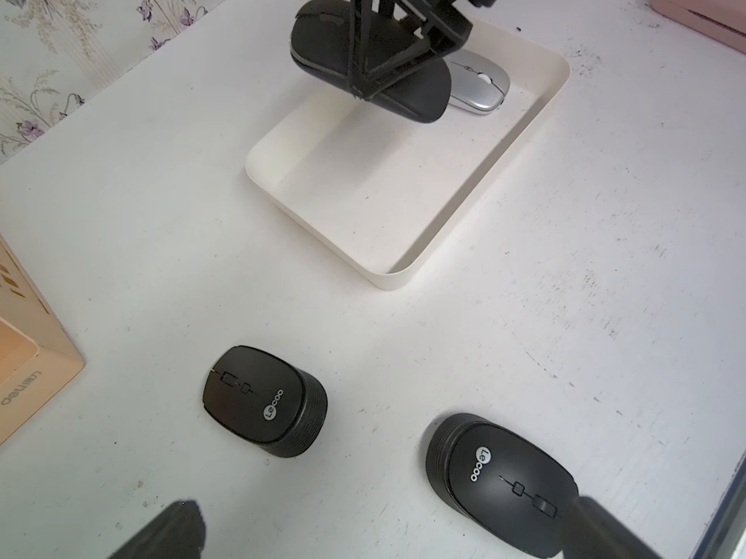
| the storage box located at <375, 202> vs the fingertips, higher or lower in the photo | higher |
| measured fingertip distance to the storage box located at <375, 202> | 29.6 centimeters |
